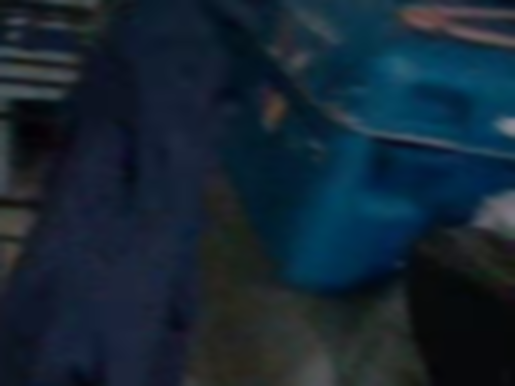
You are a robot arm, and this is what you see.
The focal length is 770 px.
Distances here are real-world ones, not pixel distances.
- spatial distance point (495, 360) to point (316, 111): 647 mm
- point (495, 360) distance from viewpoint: 85 mm
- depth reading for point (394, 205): 715 mm
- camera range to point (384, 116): 671 mm
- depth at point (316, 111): 725 mm
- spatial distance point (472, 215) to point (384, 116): 134 mm
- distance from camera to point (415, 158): 695 mm
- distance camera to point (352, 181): 695 mm
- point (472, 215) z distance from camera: 729 mm
